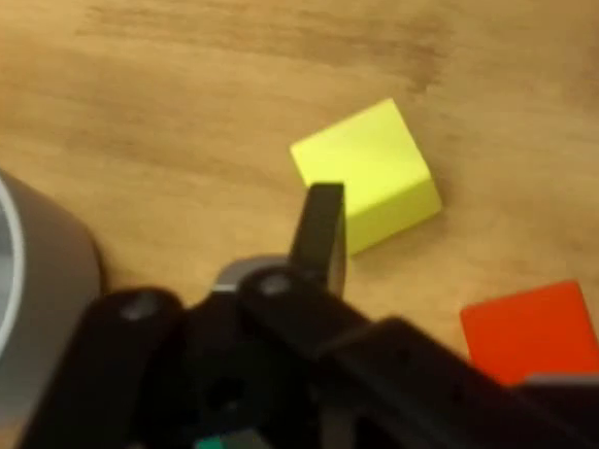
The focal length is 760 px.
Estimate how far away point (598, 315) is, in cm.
22.9
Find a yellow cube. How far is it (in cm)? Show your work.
Pixel: (362, 154)
Opposite edges: (339, 121), (395, 233)
Apparent size = √((395 - 339)² + (233 - 121)²) = 125 px
Real size ≈ 3.9 cm
Distance from the camera = focal length × real size / apparent size = 760 × 3.9 / 125 = 23.7 cm
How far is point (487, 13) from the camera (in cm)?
26.2
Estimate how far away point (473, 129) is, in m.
0.25
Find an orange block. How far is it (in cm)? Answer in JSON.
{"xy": [531, 338], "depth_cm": 19.6}
